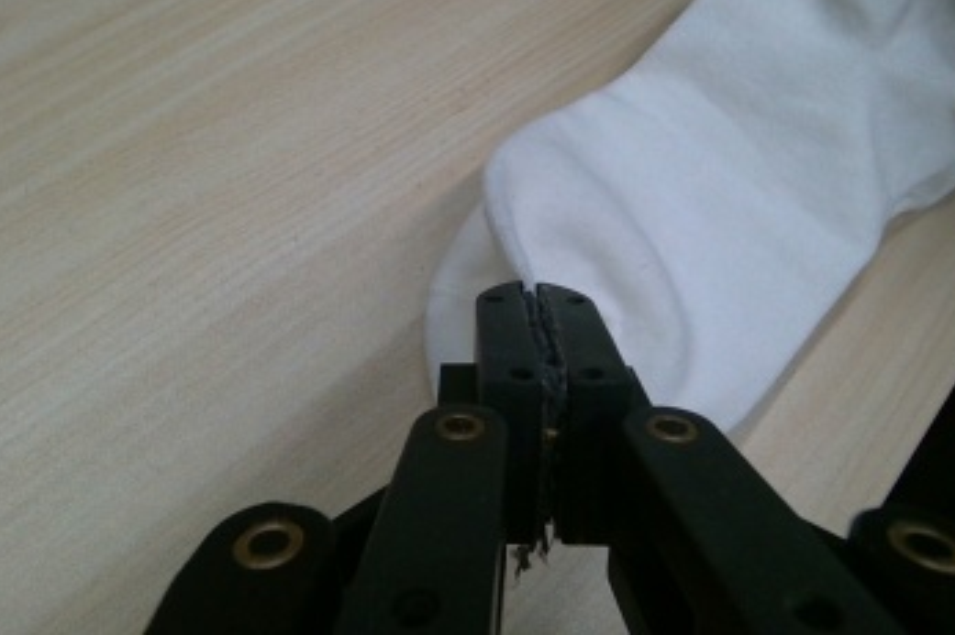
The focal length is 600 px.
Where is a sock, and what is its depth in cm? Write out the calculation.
Location: (694, 199)
Opposite edges: (609, 85), (837, 292)
Apparent size = sqrt((837 - 609)**2 + (292 - 85)**2) = 308 px
Actual size ~ 8.3 cm
Distance from the camera = focal length * actual size / apparent size = 600 * 8.3 / 308 = 16.2 cm
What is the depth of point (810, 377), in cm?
14.9
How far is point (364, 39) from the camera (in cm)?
17.2
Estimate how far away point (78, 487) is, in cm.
11.2
